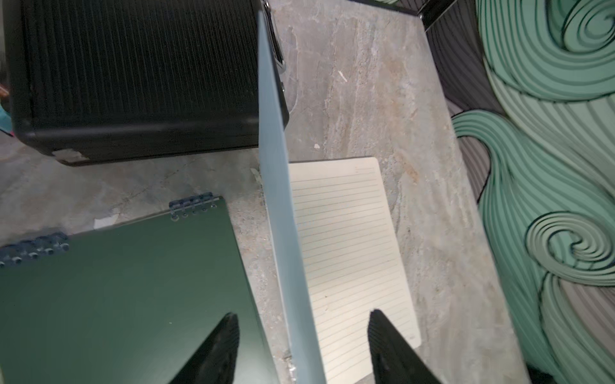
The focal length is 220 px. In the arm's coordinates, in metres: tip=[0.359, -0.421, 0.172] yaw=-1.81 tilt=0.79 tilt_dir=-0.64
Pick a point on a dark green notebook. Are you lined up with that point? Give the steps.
Dark green notebook: at (110, 309)
Where the gripper would land if lowered vertically: (250, 278)
Gap right in the image ≈ -0.124 m
Gap up in the image ≈ -0.020 m
Image right, in the arm's axes = (cos(yaw), sin(yaw)) = (cos(-1.81), sin(-1.81)) = (-0.237, -0.972)
Image up, in the arm's axes = (-sin(yaw), cos(yaw)) = (0.972, -0.237)
Move = gap right × image right + gap up × image up = -0.124 × (-0.237, -0.972) + (-0.020) × (0.972, -0.237) = (0.010, 0.125) m
Target = tip + move = (0.359, -0.421) + (0.010, 0.125) = (0.369, -0.296) m
Length of the move = √(0.010² + 0.125²) = 0.125 m
Lined up (within 0.02 m)? 0.125 ≥ 0.02, so no
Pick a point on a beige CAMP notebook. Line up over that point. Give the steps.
Beige CAMP notebook: at (355, 274)
Where the gripper would land if lowered vertically: (250, 278)
Gap right in the image ≈ 0.138 m
Gap up in the image ≈ 0.001 m
Image right, in the arm's axes = (cos(yaw), sin(yaw)) = (cos(-1.81), sin(-1.81)) = (-0.237, -0.972)
Image up, in the arm's axes = (-sin(yaw), cos(yaw)) = (0.972, -0.237)
Move = gap right × image right + gap up × image up = 0.138 × (-0.237, -0.972) + 0.001 × (0.972, -0.237) = (-0.032, -0.134) m
Target = tip + move = (0.359, -0.421) + (-0.032, -0.134) = (0.327, -0.555) m
Length of the move = √((-0.032)² + (-0.134)²) = 0.138 m
Lined up already (within 0.02 m)? 0.138 ≥ 0.02, so no
